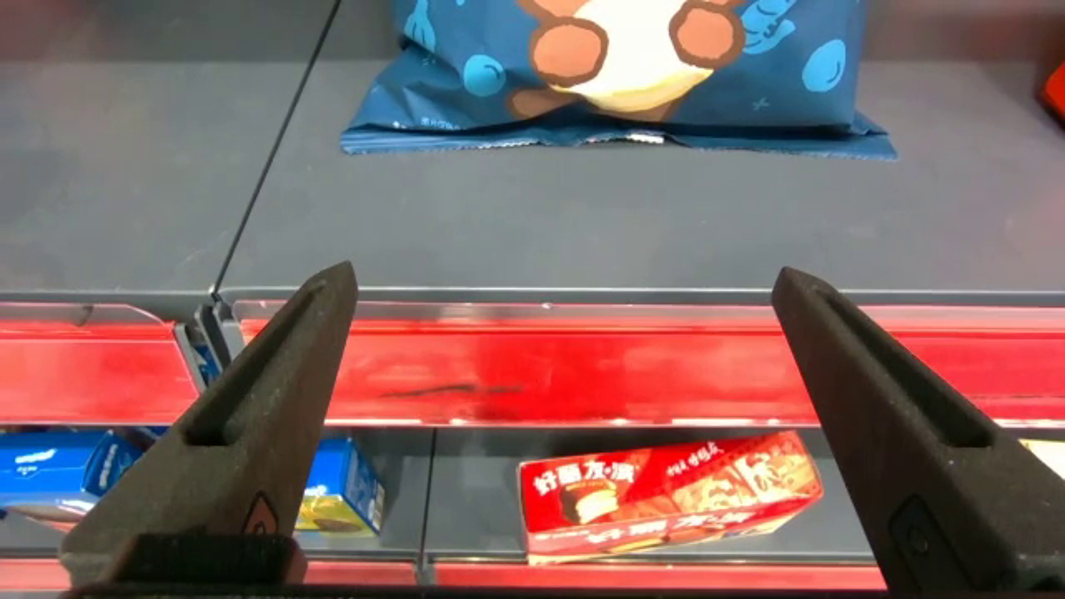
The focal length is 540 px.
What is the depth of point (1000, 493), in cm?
6.9
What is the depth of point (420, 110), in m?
0.207
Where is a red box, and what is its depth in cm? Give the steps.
Pixel: (623, 501)
Edges: (523, 514), (819, 479)
Size in pixels = √((819 − 523)² + (514 − 479)²) = 298 px
True size ≈ 24.1 cm
Depth = focal length × true size / size in pixels = 540 × 24.1 / 298 = 43.7 cm
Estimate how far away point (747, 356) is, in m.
0.176
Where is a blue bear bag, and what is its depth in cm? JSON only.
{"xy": [708, 74], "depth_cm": 17.9}
